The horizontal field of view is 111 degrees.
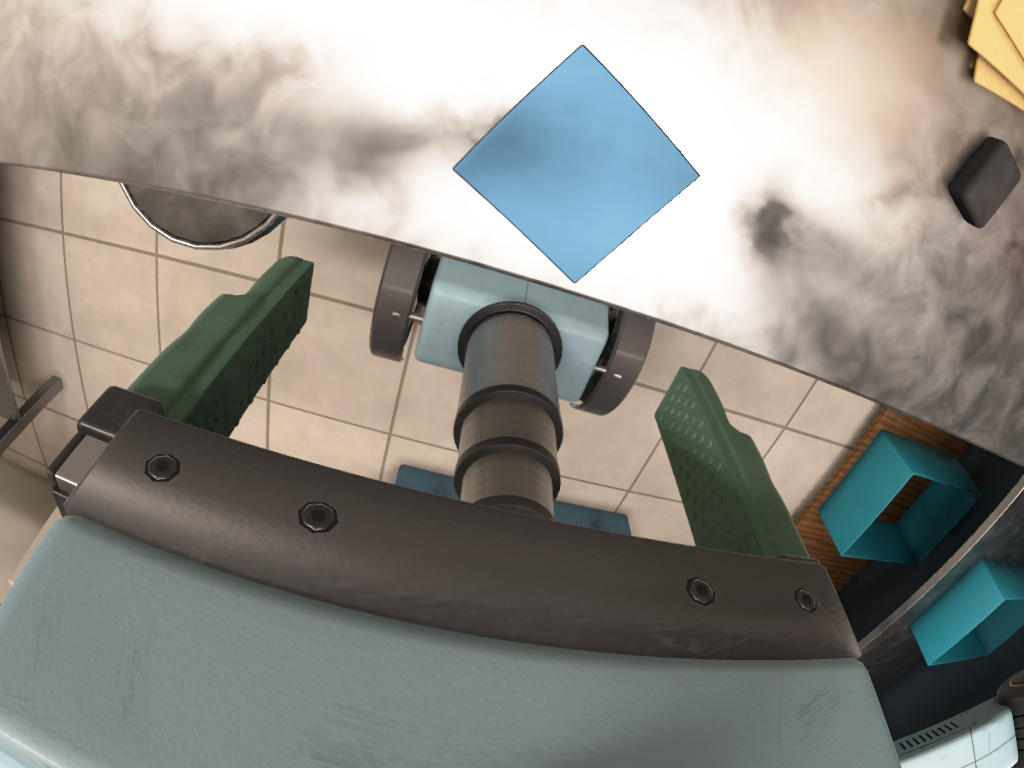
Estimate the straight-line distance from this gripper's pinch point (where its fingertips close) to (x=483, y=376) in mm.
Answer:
633

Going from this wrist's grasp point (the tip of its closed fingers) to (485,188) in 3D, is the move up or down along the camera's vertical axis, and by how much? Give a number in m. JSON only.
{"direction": "up", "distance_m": 0.129}

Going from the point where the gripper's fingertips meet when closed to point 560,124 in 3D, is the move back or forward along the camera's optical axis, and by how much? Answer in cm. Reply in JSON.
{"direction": "forward", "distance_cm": 18.5}

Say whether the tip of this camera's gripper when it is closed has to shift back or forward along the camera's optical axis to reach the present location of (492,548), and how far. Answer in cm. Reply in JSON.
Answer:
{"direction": "back", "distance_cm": 9.0}

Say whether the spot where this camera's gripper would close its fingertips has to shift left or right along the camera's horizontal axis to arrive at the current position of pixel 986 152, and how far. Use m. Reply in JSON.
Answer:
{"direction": "right", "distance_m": 0.423}

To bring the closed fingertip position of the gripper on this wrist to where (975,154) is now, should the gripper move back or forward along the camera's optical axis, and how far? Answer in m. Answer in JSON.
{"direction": "forward", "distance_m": 0.161}

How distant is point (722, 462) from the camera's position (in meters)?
0.120

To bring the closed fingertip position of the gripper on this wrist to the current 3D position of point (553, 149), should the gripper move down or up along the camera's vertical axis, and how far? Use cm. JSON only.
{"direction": "up", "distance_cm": 15.3}

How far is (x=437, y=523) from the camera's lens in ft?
0.205

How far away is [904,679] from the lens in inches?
58.71

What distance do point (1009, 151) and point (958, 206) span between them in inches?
3.06

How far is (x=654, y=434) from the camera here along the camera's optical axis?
1582 millimetres

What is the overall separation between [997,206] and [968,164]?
4.7 cm

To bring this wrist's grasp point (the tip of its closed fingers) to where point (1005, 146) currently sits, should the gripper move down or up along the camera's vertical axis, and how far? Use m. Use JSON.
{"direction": "up", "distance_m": 0.196}

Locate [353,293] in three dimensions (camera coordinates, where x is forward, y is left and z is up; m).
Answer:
(1.329, 0.414, 0.236)

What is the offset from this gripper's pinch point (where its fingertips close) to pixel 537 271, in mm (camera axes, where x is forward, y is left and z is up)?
(252, -24, 75)

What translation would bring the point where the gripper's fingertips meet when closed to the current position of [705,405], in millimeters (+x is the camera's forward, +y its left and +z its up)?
(-13, -58, -18)

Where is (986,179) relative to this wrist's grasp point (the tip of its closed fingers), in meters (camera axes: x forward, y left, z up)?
(0.152, -0.417, 0.165)

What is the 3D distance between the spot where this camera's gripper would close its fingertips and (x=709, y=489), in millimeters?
72

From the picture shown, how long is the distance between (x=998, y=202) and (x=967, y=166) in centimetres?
4.5
